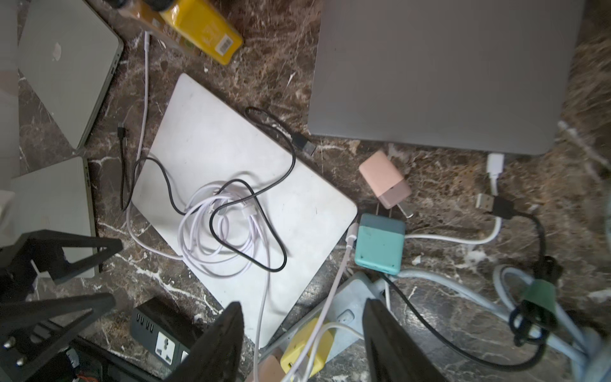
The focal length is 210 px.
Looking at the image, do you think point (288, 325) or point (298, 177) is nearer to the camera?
point (298, 177)

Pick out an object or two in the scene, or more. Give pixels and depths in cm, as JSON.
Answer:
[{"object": "white plug", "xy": [495, 163], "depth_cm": 18.6}, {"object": "teal charger", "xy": [380, 244], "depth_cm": 20.1}, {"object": "loose pink charger", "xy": [383, 178], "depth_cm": 19.1}, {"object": "grey laptop", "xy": [446, 66], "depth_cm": 19.5}]

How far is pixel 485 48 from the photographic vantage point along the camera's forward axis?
0.606ft

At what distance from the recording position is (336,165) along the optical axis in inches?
9.71

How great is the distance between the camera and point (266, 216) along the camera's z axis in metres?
0.27

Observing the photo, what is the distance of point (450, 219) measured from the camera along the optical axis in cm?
21.0

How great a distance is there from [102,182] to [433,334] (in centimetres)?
55.8

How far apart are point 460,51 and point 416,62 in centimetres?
3.6

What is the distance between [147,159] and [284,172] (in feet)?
0.78

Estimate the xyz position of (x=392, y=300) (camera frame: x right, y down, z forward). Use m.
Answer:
(0.095, 0.111, 0.231)

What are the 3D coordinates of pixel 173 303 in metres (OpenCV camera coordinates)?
(-0.211, 0.171, 0.345)

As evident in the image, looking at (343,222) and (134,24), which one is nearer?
(343,222)

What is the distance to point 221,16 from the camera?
0.24 meters

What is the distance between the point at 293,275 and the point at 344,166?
135 millimetres

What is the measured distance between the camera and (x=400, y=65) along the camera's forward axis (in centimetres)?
20.8

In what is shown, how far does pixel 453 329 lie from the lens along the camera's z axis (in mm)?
211

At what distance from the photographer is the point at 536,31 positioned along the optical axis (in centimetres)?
17.3

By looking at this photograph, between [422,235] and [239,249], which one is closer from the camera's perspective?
[422,235]
